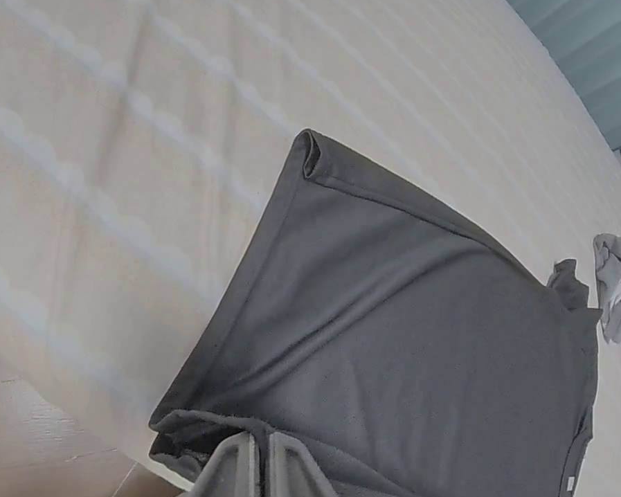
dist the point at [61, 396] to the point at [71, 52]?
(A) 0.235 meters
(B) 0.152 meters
(A) 0.235 meters
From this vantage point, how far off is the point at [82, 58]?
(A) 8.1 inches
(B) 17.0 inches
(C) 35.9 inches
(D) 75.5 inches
(A) 8.1 inches
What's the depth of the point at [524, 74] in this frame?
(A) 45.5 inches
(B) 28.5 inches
(B) 28.5 inches
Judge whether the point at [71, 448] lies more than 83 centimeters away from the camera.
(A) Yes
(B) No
(B) No
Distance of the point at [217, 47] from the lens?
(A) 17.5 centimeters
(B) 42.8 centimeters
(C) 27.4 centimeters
(C) 27.4 centimeters
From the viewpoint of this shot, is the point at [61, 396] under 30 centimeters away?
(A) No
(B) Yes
(B) Yes
